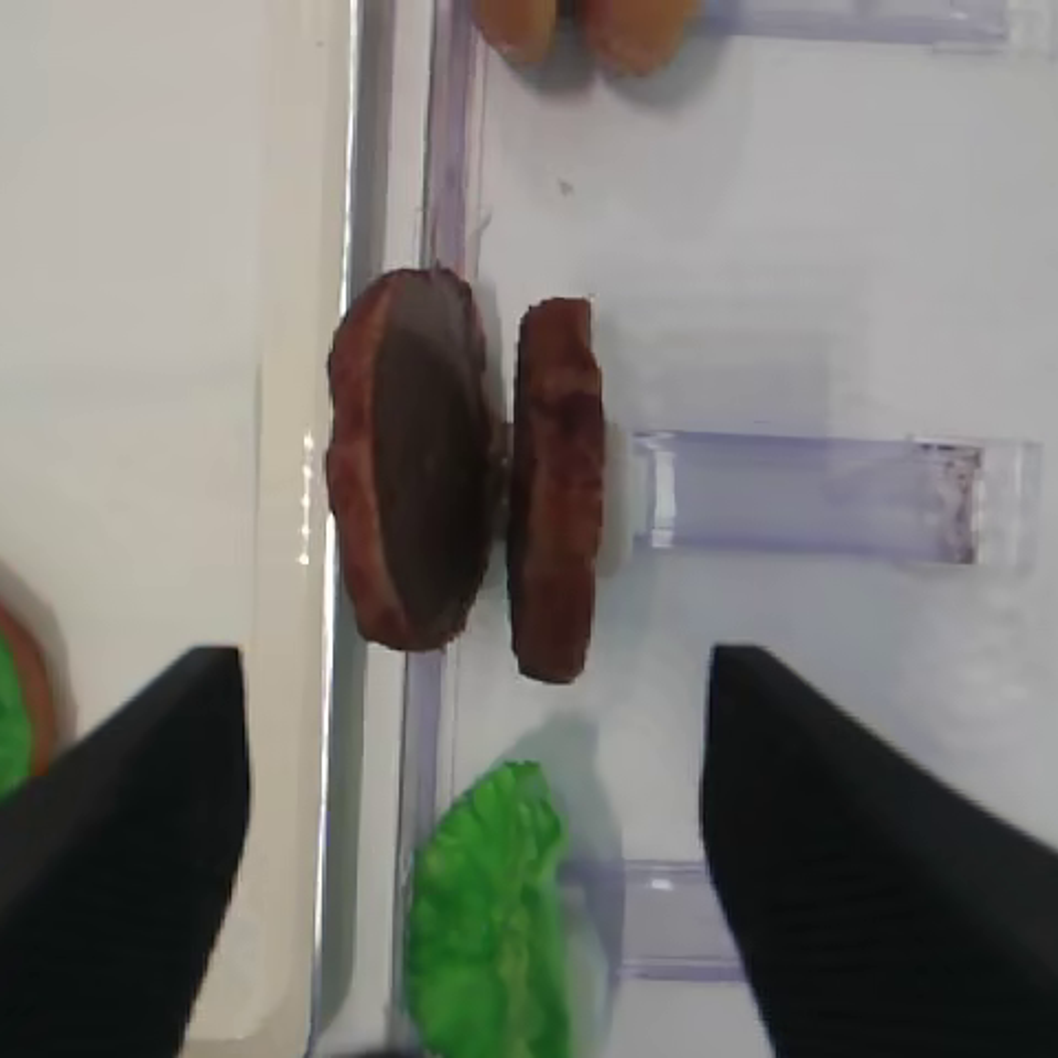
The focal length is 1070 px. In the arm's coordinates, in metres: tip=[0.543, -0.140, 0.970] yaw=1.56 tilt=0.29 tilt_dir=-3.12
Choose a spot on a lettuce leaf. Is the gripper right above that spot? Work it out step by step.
Lettuce leaf: at (483, 979)
Spot straight below the gripper: (477, 543)
Error right in the picture ≈ 0.002 m
Error up in the picture ≈ -0.126 m
Picture right, in the arm's axes = (cos(yaw), sin(yaw)) = (cos(1.56), sin(1.56)) = (0.011, 1.000)
Picture up, in the arm's axes = (-sin(yaw), cos(yaw)) = (-1.000, 0.011)
Move = error right × picture right + error up × picture up = 0.002 × (0.011, 1.000) + (-0.126) × (-1.000, 0.011) = (0.126, 0.001) m
Goal = tip + move = (0.543, -0.140) + (0.126, 0.001) = (0.669, -0.139) m
Distance to move = √(0.126² + 0.001²) = 0.126 m
Lined up (within 0.02 m)? 0.126 ≥ 0.02, so no
